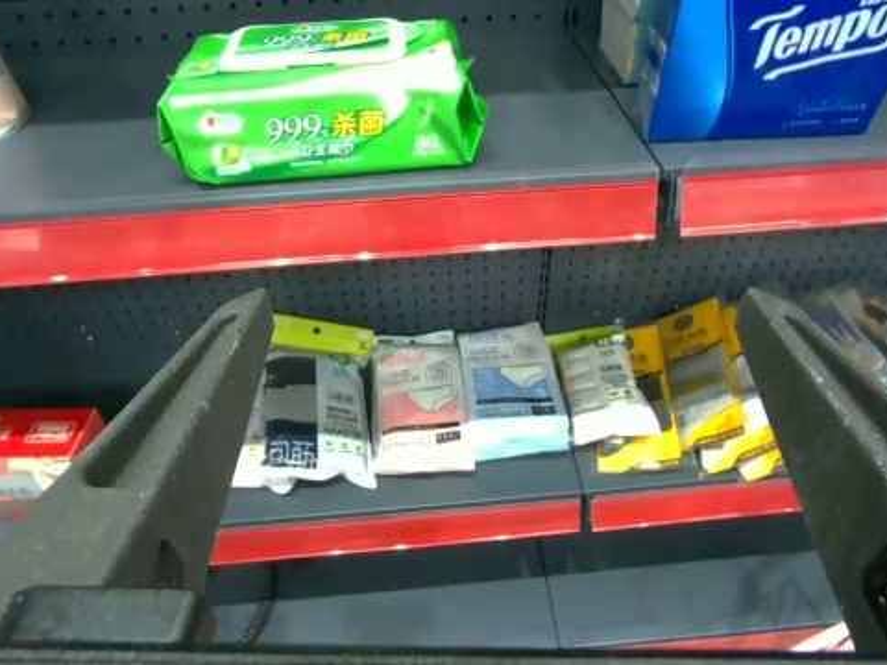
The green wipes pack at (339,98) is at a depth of 0.366 metres.
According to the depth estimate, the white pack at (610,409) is 0.734 metres from the camera.
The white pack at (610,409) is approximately 0.092 metres in width.
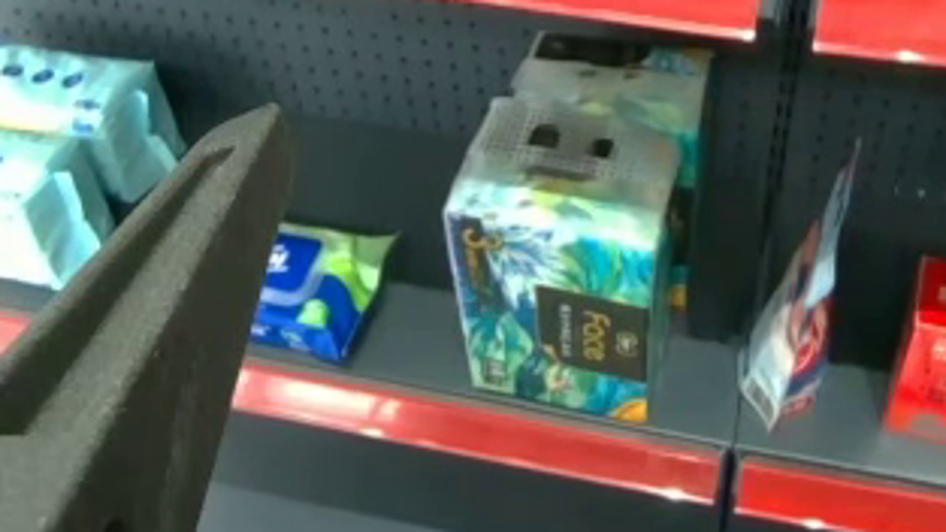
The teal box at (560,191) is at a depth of 0.615 metres.
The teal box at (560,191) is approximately 0.137 metres in width.
